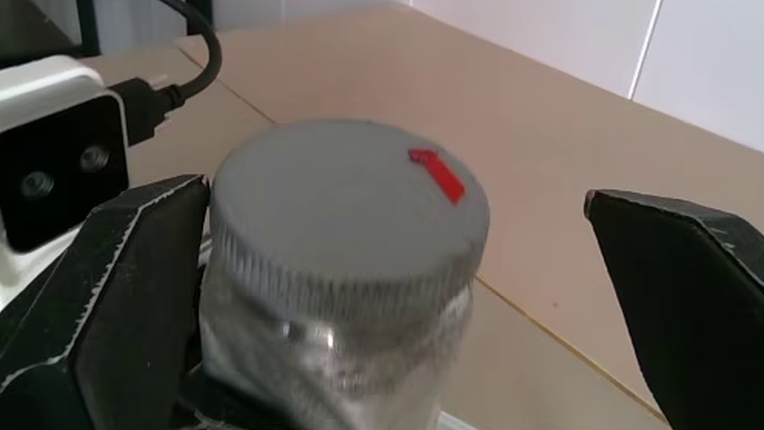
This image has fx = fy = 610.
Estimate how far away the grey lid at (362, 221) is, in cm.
10.2
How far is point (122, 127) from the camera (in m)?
0.180
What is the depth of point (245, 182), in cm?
9.9
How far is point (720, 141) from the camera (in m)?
0.629
